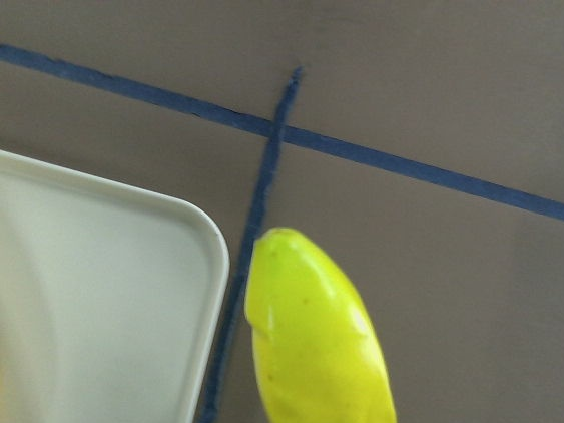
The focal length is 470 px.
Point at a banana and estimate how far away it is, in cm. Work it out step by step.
Location: (322, 373)
Endpoints: (256, 375), (379, 345)
Apparent size = √((379 − 256)² + (375 − 345)²) = 127 px
Physical size ≈ 4.4 cm
Depth = focal length × physical size ÷ apparent size = 470 × 4.4 ÷ 127 = 16.3 cm
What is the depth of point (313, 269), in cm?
16.4
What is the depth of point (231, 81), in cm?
27.1
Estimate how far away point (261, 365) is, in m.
0.16
